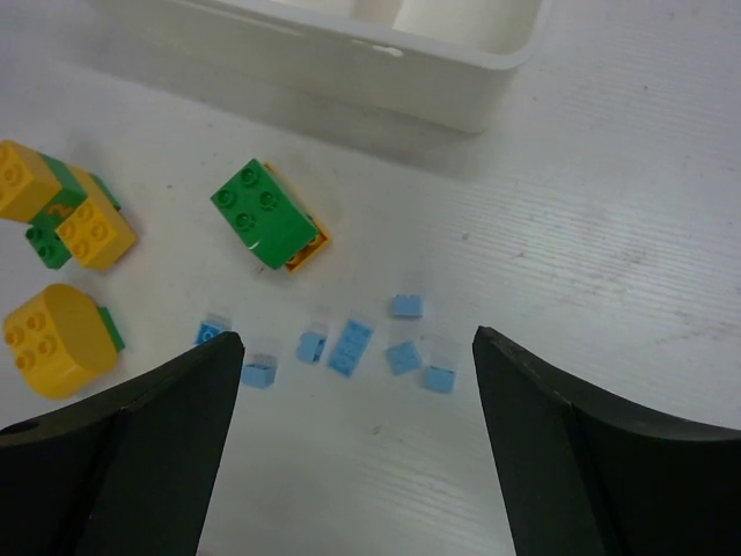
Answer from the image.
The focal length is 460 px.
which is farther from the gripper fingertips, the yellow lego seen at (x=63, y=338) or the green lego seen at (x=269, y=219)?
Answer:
the yellow lego
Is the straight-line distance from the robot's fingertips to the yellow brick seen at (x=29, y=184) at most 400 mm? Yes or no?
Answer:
yes
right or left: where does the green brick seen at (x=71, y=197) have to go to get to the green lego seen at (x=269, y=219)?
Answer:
right
